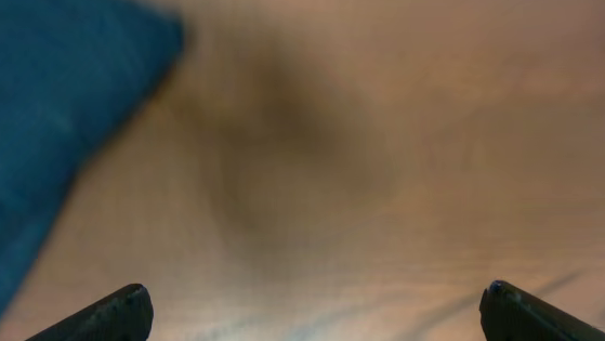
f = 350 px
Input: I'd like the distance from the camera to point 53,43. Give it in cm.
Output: Close to 26.8 cm.
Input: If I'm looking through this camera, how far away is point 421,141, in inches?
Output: I'd estimate 13.7 in.
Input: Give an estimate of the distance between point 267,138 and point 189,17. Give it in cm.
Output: I'd say 15.1 cm.
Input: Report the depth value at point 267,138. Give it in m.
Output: 0.335 m or so.
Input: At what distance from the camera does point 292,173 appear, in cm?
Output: About 32.7 cm from the camera.
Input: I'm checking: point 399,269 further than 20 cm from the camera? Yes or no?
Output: Yes.
